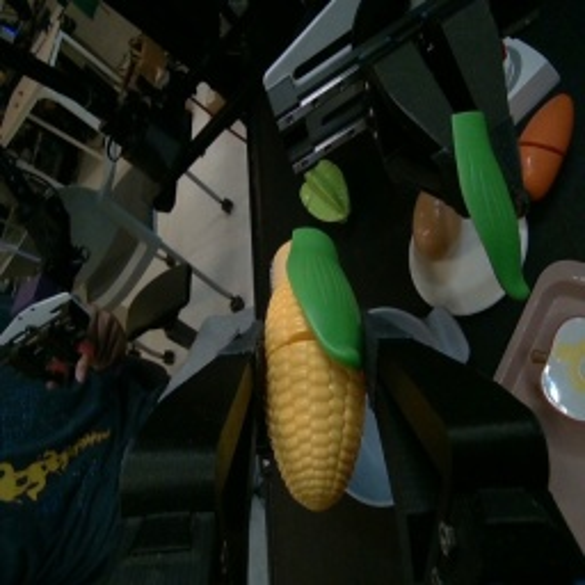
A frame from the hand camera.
How far away does the spot at pixel x=442, y=231 sit from the point where this was shot?
Options: 644 mm | 939 mm | 442 mm | 303 mm
303 mm
